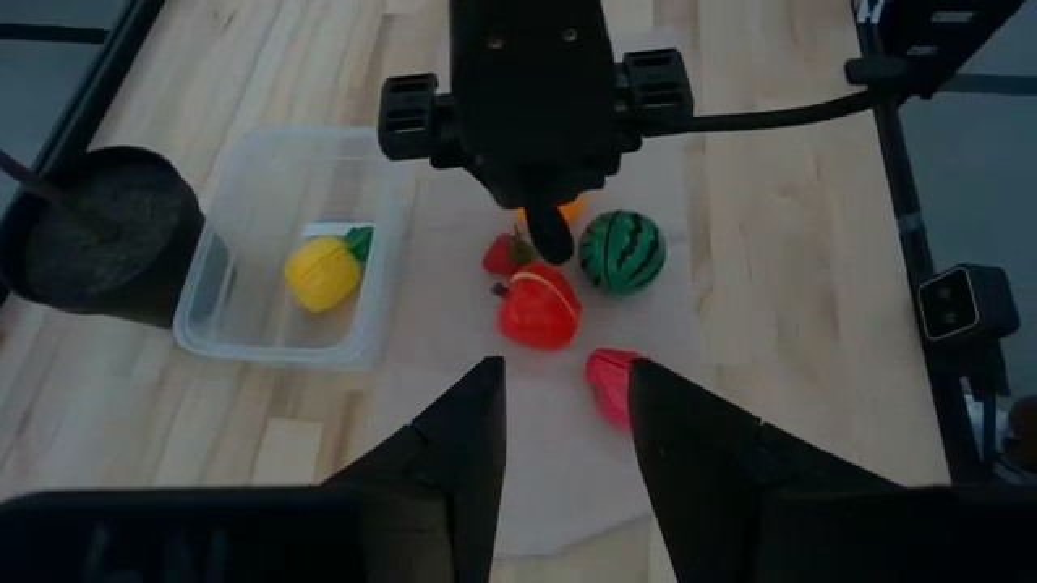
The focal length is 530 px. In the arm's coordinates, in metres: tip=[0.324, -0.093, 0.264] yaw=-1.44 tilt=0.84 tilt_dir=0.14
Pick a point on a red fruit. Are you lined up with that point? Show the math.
Red fruit: pixel (538, 316)
Going straight down, the gripper lands at: (544, 517)
Offset right in the picture: about -0.003 m
Offset up in the picture: about 0.123 m
Picture right, in the arm's axes = (cos(yaw), sin(yaw)) = (cos(-1.44), sin(-1.44)) = (0.130, -0.991)
Picture up, in the arm's axes = (-sin(yaw), cos(yaw)) = (0.991, 0.130)
Move = offset right * picture right + offset up * picture up = -0.003 * (0.130, -0.991) + 0.123 * (0.991, 0.130) = (0.122, 0.019) m
Goal = tip + move = (0.324, -0.093) + (0.122, 0.019) = (0.446, -0.074) m
Length of the move = sqrt(0.122^2 + 0.019^2) = 0.123 m
Lined up (within 0.02 m)? 0.123 >= 0.02, so no
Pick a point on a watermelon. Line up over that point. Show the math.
Watermelon: pixel (621, 242)
Going straight down, the gripper lands at: (544, 517)
Offset right in the picture: about 0.054 m
Offset up in the picture: about 0.168 m
Picture right, in the arm's axes = (cos(yaw), sin(yaw)) = (cos(-1.44), sin(-1.44)) = (0.130, -0.991)
Picture up, in the arm's axes = (-sin(yaw), cos(yaw)) = (0.991, 0.130)
Move = offset right * picture right + offset up * picture up = 0.054 * (0.130, -0.991) + 0.168 * (0.991, 0.130) = (0.174, -0.032) m
Goal = tip + move = (0.324, -0.093) + (0.174, -0.032) = (0.498, -0.125) m
Length of the move = sqrt(0.174^2 + (-0.032)^2) = 0.177 m
Lined up before the move (within 0.02 m)? 0.177 >= 0.02, so no
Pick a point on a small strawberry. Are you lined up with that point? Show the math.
Small strawberry: pixel (509, 256)
Going straight down, the gripper lands at: (544, 517)
Offset right in the picture: about -0.024 m
Offset up in the picture: about 0.180 m
Picture right, in the arm's axes = (cos(yaw), sin(yaw)) = (cos(-1.44), sin(-1.44)) = (0.130, -0.991)
Picture up, in the arm's axes = (-sin(yaw), cos(yaw)) = (0.991, 0.130)
Move = offset right * picture right + offset up * picture up = -0.024 * (0.130, -0.991) + 0.180 * (0.991, 0.130) = (0.175, 0.047) m
Goal = tip + move = (0.324, -0.093) + (0.175, 0.047) = (0.499, -0.046) m
Length of the move = sqrt(0.175^2 + 0.047^2) = 0.181 m
Lined up (within 0.02 m)? 0.181 >= 0.02, so no
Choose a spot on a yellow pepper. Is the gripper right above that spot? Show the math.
Yellow pepper: pixel (321, 268)
Going straight down, the gripper lands at: (544, 517)
Offset right in the picture: about -0.158 m
Offset up in the picture: about 0.161 m
Picture right, in the arm's axes = (cos(yaw), sin(yaw)) = (cos(-1.44), sin(-1.44)) = (0.130, -0.991)
Picture up, in the arm's axes = (-sin(yaw), cos(yaw)) = (0.991, 0.130)
Move = offset right * picture right + offset up * picture up = -0.158 * (0.130, -0.991) + 0.161 * (0.991, 0.130) = (0.139, 0.178) m
Goal = tip + move = (0.324, -0.093) + (0.139, 0.178) = (0.463, 0.085) m
Length of the move = sqrt(0.139^2 + 0.178^2) = 0.226 m
Lined up (within 0.02 m)? 0.226 >= 0.02, so no
